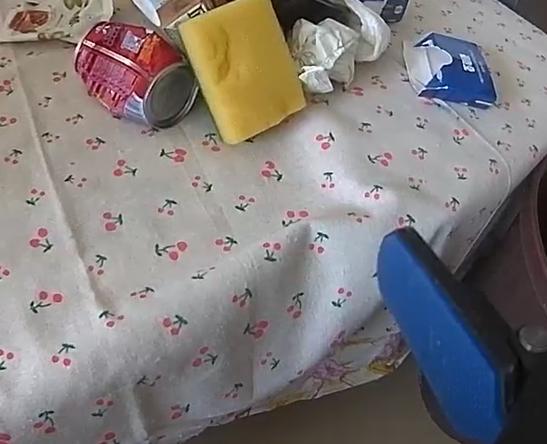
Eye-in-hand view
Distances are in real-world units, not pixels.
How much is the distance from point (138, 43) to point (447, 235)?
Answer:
25.1 centimetres
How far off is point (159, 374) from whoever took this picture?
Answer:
25.5 centimetres
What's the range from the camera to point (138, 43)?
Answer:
32.1 centimetres
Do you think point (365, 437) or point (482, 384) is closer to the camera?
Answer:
point (482, 384)
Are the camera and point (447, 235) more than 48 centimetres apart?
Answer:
no
